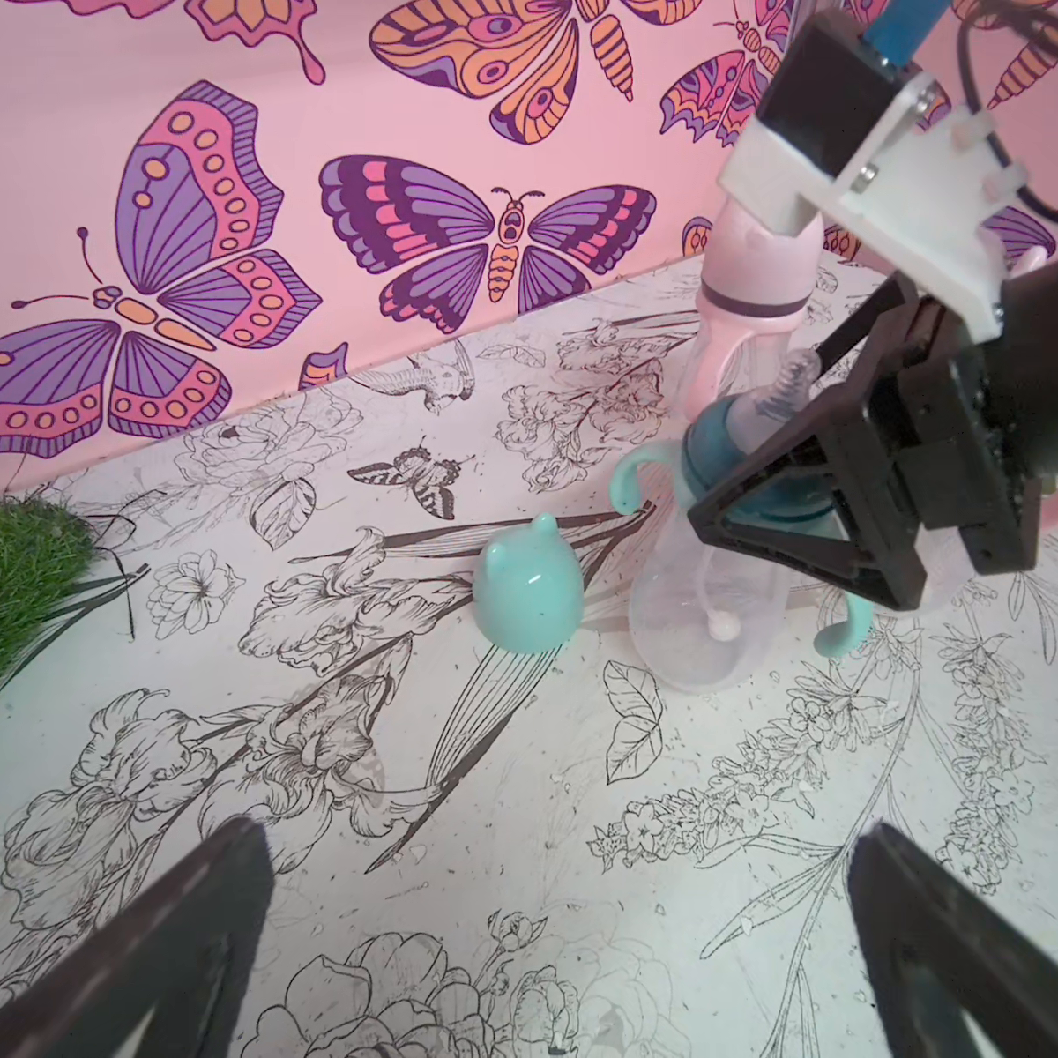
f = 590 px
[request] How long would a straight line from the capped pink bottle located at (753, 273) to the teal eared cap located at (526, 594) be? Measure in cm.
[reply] 21.6 cm.
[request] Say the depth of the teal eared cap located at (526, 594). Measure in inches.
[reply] 12.9 in.
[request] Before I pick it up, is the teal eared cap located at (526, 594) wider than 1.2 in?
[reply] Yes.
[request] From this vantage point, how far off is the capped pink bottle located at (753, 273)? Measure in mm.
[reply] 343 mm.
